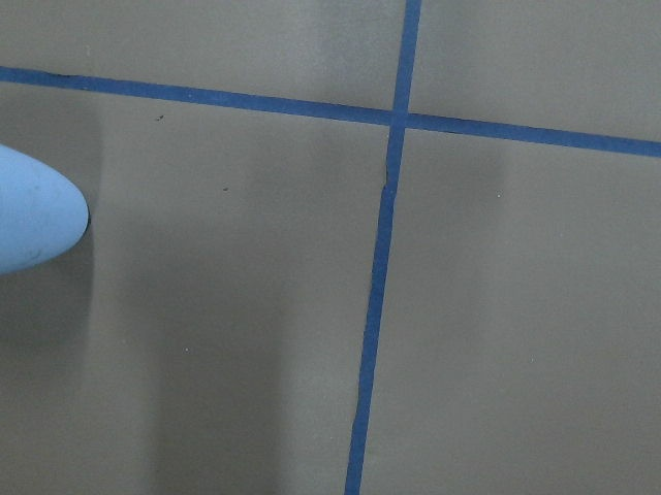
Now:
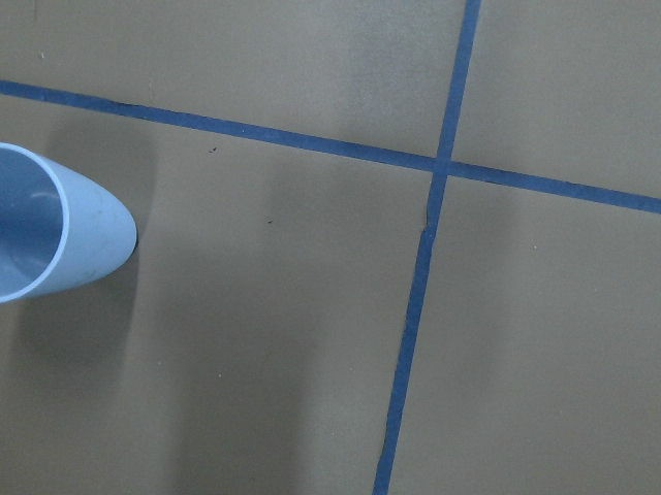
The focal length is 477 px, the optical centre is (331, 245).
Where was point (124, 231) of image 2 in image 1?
[70, 207]
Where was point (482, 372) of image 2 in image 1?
[452, 326]
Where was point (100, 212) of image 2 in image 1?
[38, 188]
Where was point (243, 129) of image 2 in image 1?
[189, 93]
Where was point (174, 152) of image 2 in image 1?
[119, 122]
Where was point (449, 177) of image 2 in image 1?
[407, 130]
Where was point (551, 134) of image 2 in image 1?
[509, 78]
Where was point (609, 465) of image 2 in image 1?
[583, 409]
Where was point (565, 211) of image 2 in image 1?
[527, 157]
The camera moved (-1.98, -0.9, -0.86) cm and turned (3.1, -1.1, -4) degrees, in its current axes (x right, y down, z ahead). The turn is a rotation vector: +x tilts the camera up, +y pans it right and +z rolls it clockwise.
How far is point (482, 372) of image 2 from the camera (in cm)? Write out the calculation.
Match in image 1: (452, 326)
Lens distortion: small
With the camera's turn undone = (452, 326) rotated by (-3.1, 1.1, 4) degrees = (456, 362)
Shift in x = 456 - 482 = -26 px
Pixels from centre = 456 - 331 = 125 px
Depth = (focal length * move right - pixels from centre * move ahead) / shift = (477 * (-1.98) - 125 * (-0.86)) / (-26) = (-944.46 - (-107.5)) / (-26) = -836.96 / (-26) = 32.2 cm
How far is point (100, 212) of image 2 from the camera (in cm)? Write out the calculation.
Match in image 1: (38, 188)
Lens distortion: small
With the camera's turn undone = (38, 188) rotated by (-3.1, 1.1, 4) degrees = (56, 195)
Shift in x = 56 - 100 = -44 px
Pixels from centre = 56 - 331 = -275 px
Depth = (focal length * move right - pixels from centre * move ahead) / shift = (477 * (-1.98) - (-275) * (-0.86)) / (-44) = (-944.46 - 236.5) / (-44) = -1180.96 / (-44) = 26.8 cm
